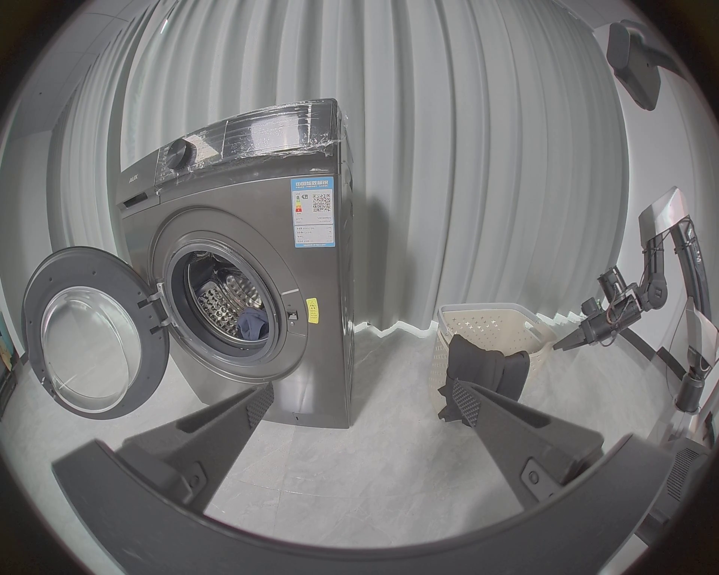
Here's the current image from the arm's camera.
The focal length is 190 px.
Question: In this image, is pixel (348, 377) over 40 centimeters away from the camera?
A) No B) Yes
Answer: B

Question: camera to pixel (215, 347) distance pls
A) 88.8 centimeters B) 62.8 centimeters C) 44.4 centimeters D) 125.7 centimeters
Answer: C

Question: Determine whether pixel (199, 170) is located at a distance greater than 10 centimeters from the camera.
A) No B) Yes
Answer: B

